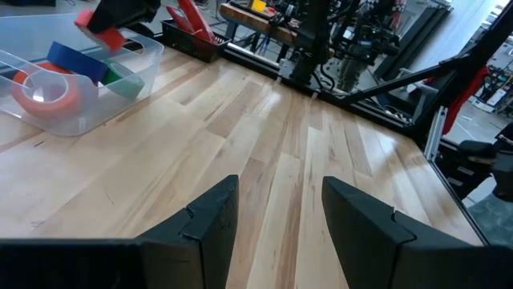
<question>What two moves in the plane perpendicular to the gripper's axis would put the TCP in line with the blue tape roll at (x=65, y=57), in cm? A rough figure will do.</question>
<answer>Left 24 centimetres / up 5 centimetres</answer>
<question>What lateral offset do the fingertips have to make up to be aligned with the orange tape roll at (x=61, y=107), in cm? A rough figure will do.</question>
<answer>Left 23 centimetres</answer>
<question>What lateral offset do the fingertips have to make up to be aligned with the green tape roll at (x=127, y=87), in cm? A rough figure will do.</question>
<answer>Left 19 centimetres</answer>
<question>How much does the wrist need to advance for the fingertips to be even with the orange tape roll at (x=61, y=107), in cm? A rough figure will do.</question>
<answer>Around 18 centimetres</answer>
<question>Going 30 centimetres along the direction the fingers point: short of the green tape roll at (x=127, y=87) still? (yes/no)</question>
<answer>No</answer>
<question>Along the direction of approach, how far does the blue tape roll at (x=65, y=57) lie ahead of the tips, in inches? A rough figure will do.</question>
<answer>Around 9 inches</answer>
